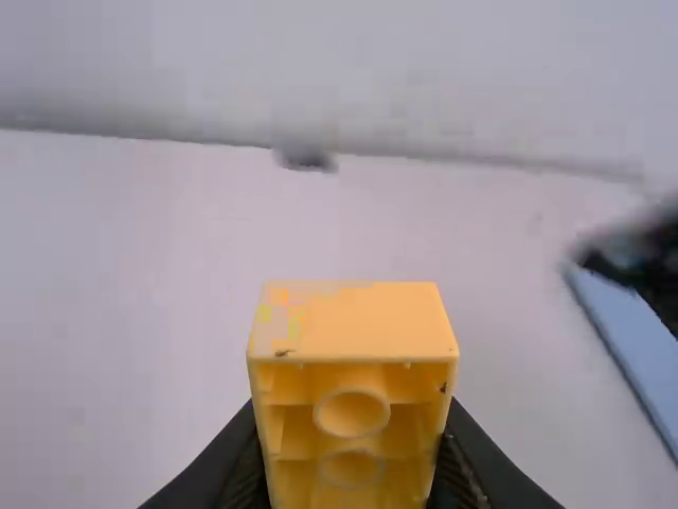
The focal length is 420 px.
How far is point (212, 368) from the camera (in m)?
0.31
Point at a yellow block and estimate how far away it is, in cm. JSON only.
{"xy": [360, 330], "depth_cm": 7.0}
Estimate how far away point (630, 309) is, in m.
0.61
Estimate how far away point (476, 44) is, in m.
0.46
